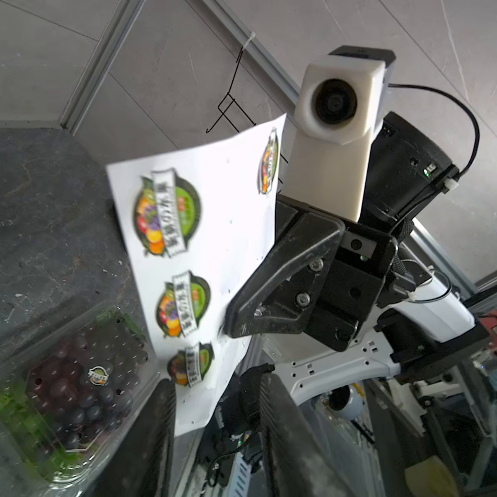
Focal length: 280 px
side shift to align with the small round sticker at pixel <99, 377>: 15.0 centimeters left
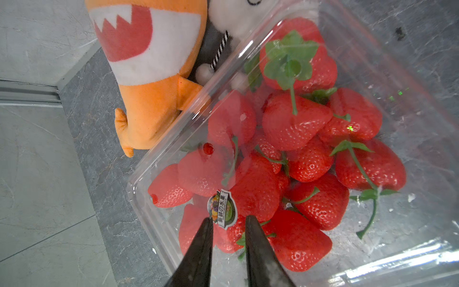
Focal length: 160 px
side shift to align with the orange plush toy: 5.9 centimeters left
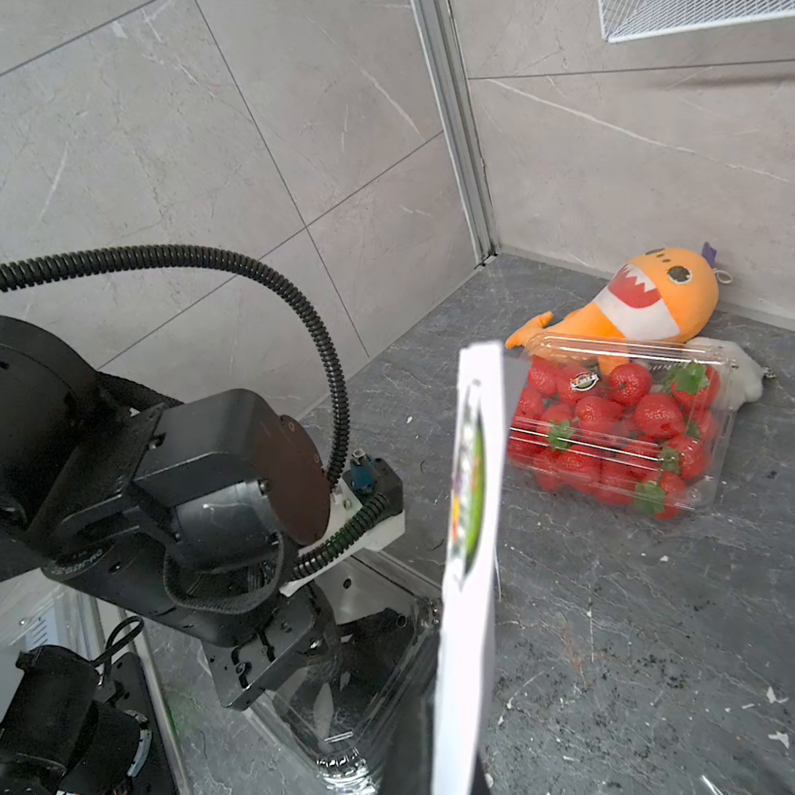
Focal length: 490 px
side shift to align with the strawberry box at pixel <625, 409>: 16.8 centimeters right
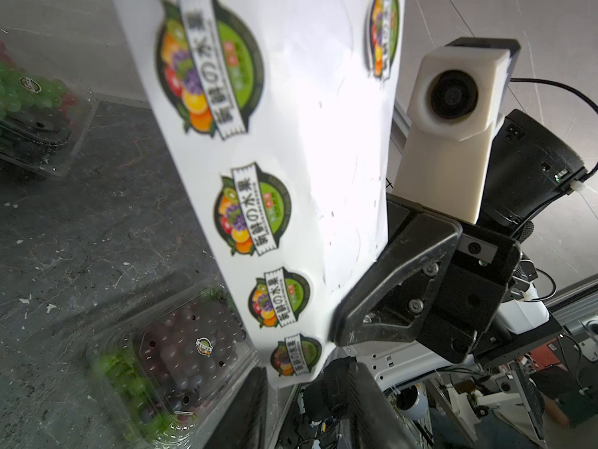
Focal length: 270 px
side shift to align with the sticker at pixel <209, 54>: 1.9 centimeters left
